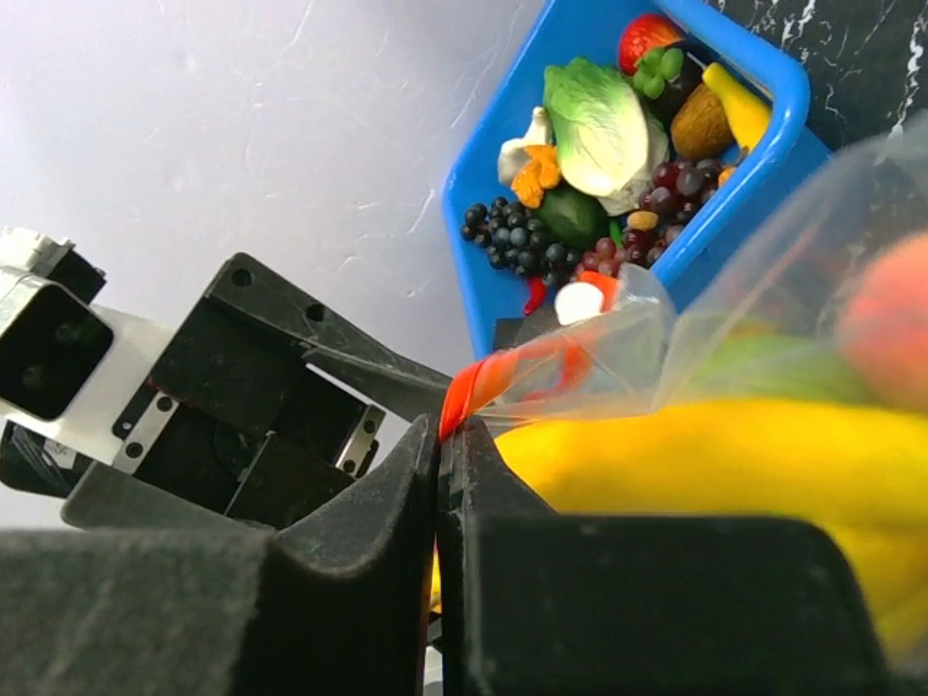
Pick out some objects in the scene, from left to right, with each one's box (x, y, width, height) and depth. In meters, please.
- blue plastic bin: [444, 0, 387, 358], 0.315 m
- dark grape bunch: [460, 196, 121, 91], 0.598 m
- white mushroom: [497, 106, 55, 80], 0.660 m
- green avocado: [535, 181, 74, 70], 0.578 m
- green lettuce: [544, 58, 106, 139], 0.532 m
- dark grape bunch: [573, 160, 149, 117], 0.450 m
- red apple: [618, 14, 65, 61], 0.574 m
- purple eggplant: [631, 39, 79, 86], 0.518 m
- brown kiwi: [670, 84, 65, 77], 0.494 m
- yellow banana: [702, 62, 69, 89], 0.453 m

